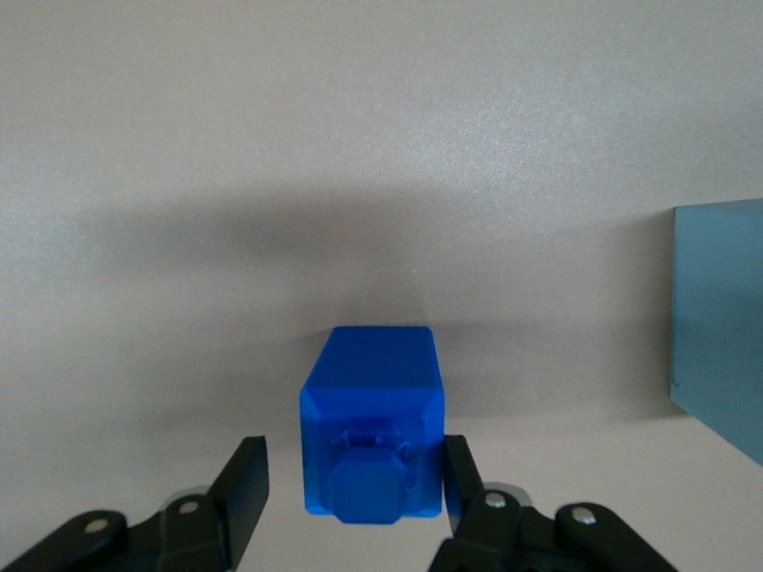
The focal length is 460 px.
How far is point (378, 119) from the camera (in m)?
0.19
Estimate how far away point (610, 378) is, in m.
0.21
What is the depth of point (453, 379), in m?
0.21
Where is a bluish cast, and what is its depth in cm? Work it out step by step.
Pixel: (721, 323)
Endpoints: (716, 204), (716, 431)
Apparent span = 431 - 204 = 227 px
True span ≈ 8.9 cm
Distance = focal length * true span / apparent span = 460 * 8.9 / 227 = 18.0 cm
